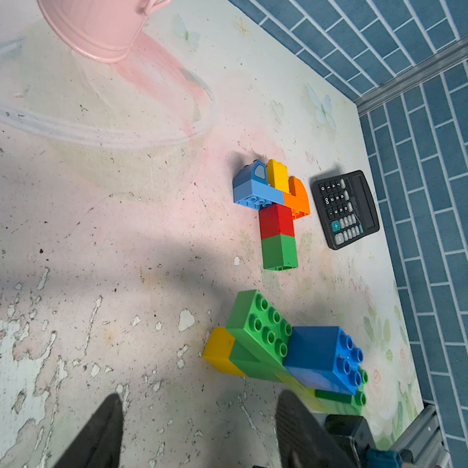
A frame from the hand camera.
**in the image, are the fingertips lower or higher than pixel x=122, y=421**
Higher.

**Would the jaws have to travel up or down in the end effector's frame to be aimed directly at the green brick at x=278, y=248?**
down

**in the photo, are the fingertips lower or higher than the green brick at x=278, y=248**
Lower.

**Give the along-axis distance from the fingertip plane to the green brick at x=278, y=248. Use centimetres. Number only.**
25.0

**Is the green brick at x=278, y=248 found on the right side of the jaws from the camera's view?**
Yes.

